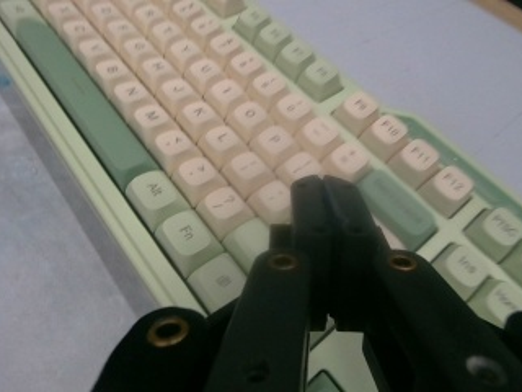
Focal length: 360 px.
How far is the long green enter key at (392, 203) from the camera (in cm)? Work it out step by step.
True span: about 3.6 cm
Endpoints: (365, 176), (428, 239)
Span in pixels = sqrt((428 - 365)^2 + (239 - 176)^2) = 89 px
Depth = focal length * true span / span in pixels = 360 * 3.6 / 89 = 14.6 cm
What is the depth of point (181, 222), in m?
0.134
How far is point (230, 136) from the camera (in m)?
0.160
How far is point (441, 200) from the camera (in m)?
0.154
